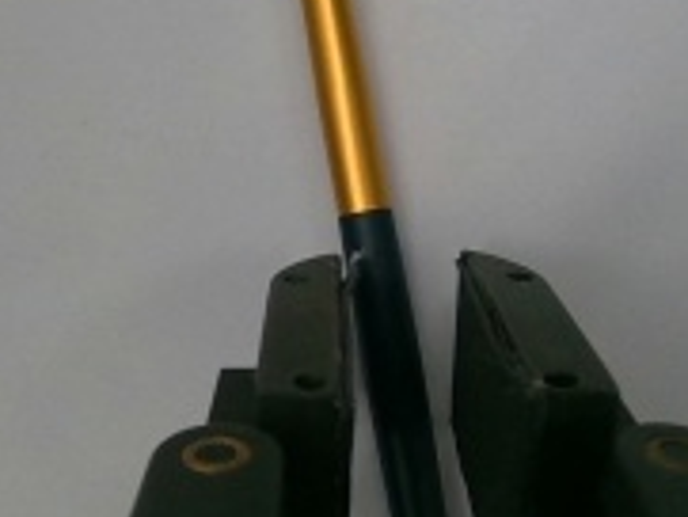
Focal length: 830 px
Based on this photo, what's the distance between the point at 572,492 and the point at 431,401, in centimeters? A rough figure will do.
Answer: 3cm
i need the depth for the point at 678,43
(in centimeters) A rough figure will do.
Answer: 11cm
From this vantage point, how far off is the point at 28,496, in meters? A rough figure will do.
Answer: 0.13m
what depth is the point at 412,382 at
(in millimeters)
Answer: 100mm
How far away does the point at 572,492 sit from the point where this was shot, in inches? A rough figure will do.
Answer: 3in
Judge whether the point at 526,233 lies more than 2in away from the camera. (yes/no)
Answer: yes
